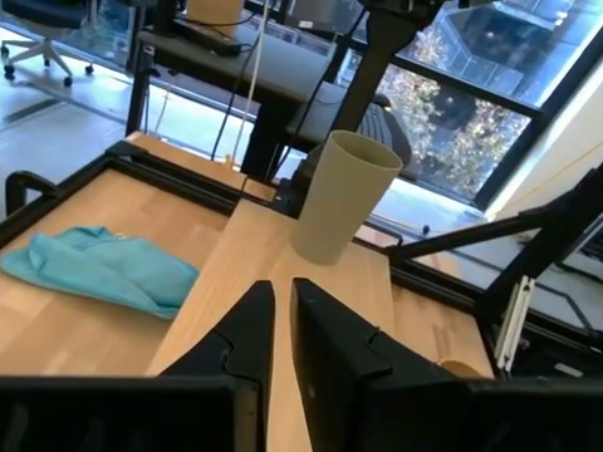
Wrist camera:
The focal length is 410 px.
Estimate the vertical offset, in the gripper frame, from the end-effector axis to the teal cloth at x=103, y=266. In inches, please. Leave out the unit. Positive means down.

6.2

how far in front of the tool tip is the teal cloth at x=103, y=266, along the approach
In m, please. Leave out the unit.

0.356

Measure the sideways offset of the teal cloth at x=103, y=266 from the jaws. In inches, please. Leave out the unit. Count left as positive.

7.2

